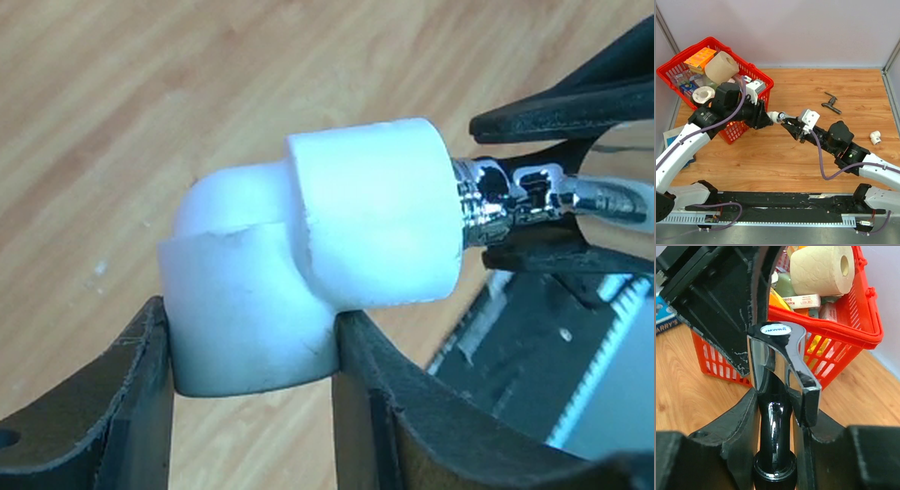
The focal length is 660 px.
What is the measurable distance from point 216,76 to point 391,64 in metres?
0.138

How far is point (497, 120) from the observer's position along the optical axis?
14.3 cm

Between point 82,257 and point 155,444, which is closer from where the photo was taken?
point 155,444

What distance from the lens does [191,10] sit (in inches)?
16.40

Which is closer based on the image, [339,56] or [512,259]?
[512,259]

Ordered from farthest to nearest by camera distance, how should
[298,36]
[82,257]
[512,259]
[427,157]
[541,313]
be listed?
[541,313] → [298,36] → [82,257] → [512,259] → [427,157]

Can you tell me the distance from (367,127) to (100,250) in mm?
284

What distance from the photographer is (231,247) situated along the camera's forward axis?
0.120m

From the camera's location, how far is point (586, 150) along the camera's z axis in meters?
0.136

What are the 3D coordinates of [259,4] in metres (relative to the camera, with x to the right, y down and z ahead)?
(-0.047, -0.163, 0.441)

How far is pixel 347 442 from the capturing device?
12.3 centimetres

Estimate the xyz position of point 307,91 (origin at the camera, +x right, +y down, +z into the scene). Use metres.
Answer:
(-0.014, -0.106, 0.453)

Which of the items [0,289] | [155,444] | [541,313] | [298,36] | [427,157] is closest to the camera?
[155,444]

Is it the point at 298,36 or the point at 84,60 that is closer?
the point at 84,60

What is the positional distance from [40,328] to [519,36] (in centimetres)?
43.5

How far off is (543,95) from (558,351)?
0.412m

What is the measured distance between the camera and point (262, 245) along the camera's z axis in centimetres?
12.0

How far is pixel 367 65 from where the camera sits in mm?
478

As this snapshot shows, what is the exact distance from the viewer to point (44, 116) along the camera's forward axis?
367 mm

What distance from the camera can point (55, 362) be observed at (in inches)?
14.08

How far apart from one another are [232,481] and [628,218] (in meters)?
0.342

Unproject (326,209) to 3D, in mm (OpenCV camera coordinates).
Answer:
(0, -6, 119)

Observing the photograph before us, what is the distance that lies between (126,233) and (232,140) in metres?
0.093
